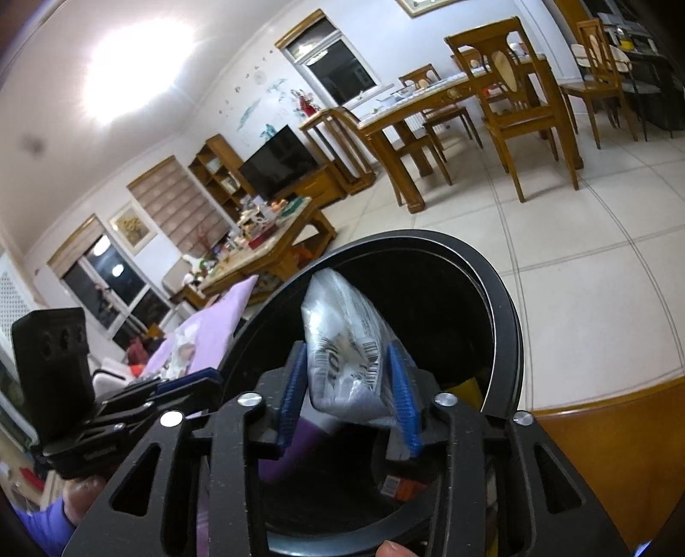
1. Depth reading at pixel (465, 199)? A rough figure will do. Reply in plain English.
Roughly 5 ft.
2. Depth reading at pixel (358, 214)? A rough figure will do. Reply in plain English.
Roughly 8 ft.
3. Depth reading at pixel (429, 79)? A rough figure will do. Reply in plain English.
Roughly 7 ft.
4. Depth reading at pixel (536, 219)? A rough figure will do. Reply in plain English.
Roughly 4 ft.
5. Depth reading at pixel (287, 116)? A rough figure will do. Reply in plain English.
Roughly 10 ft.
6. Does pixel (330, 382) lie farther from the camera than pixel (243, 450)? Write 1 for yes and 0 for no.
1
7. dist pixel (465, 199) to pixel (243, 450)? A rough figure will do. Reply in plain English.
Somewhere around 6 ft.
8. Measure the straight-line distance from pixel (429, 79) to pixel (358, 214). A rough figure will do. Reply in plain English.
roughly 6 ft
